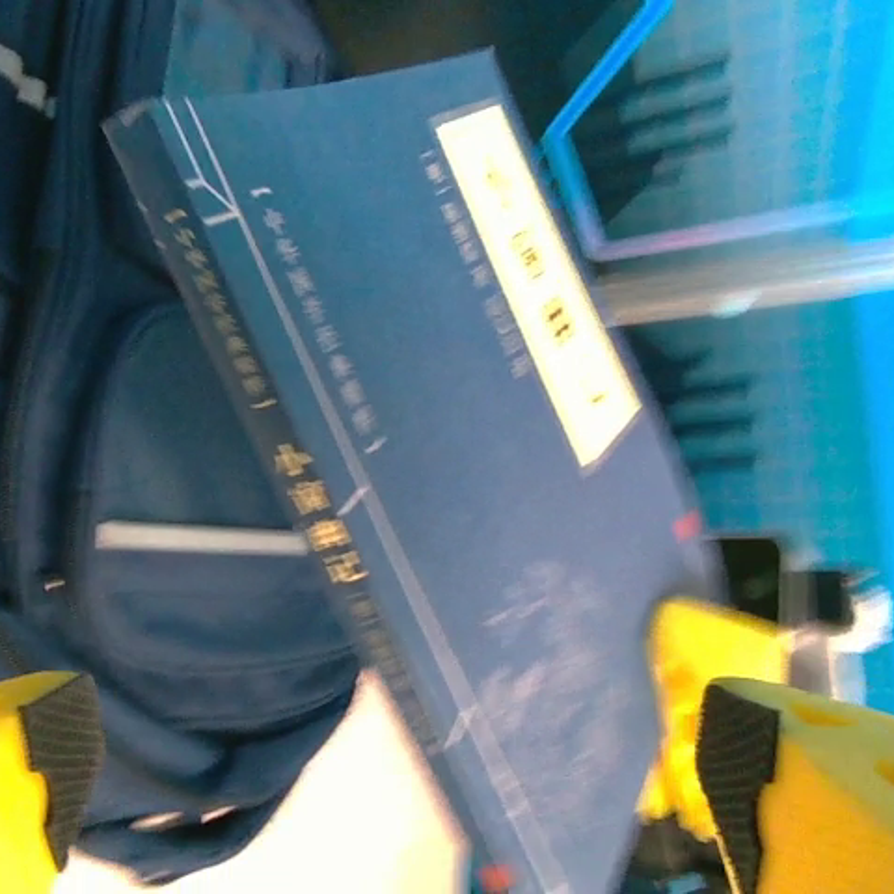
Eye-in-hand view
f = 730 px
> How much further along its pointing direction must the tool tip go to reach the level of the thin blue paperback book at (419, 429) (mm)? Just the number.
62
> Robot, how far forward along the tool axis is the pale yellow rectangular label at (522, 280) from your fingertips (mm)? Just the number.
112
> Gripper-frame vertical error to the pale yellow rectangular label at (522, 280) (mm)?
up 28
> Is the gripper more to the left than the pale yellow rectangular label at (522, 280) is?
Yes
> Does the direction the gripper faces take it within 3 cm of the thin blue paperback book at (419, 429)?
Yes
